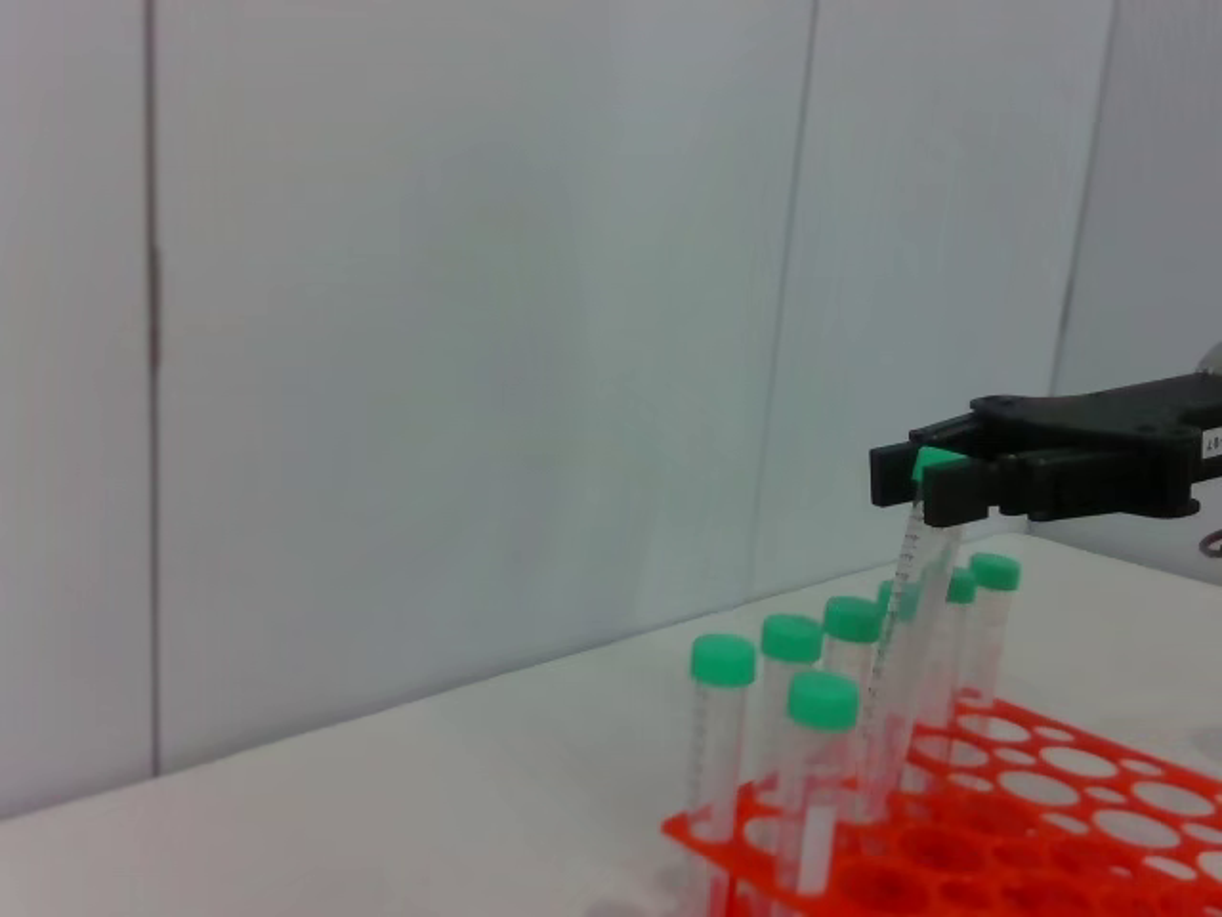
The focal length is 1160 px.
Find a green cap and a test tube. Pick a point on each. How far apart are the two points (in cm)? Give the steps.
Green cap: at (825, 698), depth ≈ 34.4 cm
Test tube: at (722, 660), depth ≈ 36.7 cm
Offset across the image ≈ 2.9 cm
Depth offset = 36.7 - 34.4 = 2.3 cm
Distance = sqrt(offset across the image^2 + depth offset^2) = sqrt(2.9^2 + 2.3^2) = 3.7 cm
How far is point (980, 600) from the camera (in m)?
0.488
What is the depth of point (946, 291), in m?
0.827
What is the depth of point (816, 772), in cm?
35.0
